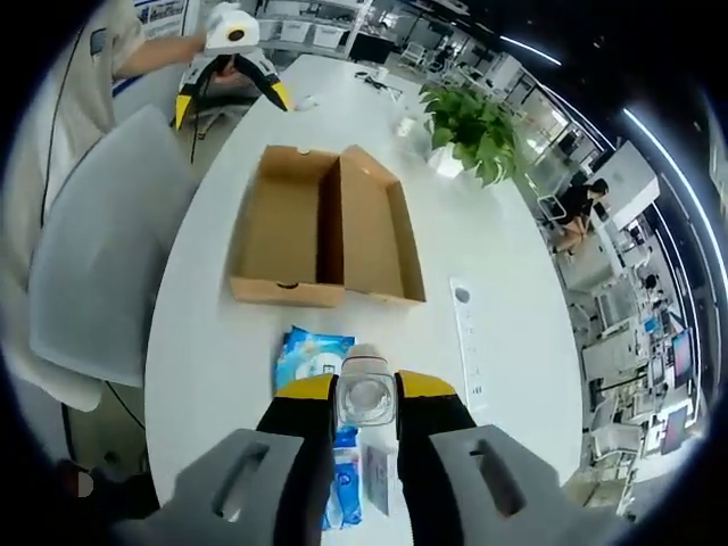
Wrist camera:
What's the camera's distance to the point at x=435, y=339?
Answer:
42.9 centimetres
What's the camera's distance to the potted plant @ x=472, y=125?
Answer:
51.5 centimetres
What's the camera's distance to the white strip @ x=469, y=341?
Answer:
45.2 centimetres
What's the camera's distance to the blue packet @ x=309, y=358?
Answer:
31.0 centimetres
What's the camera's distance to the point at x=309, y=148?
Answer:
57.1 centimetres
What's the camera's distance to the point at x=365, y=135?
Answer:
69.1 centimetres
